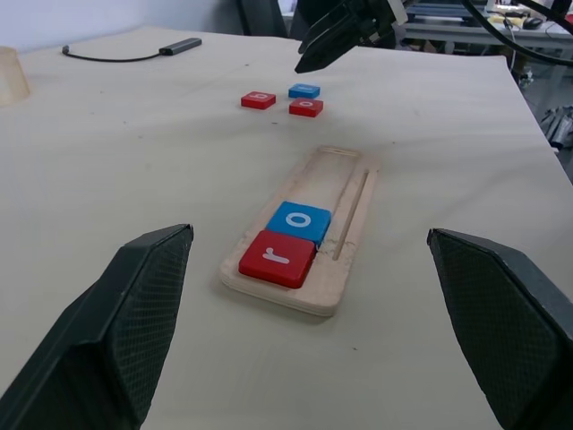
| larger camera distance point <496, 382> or point <262, 107> | point <262, 107> |
| depth to point <288, 330> (cm) | 16.6 |
| point <162, 167> distance from point <496, 382> (cm) | 27.5 |
| d(point <394, 153>, point <454, 182>) (cm) | 6.3 |
| range to point <162, 167> (cm) | 29.2 |
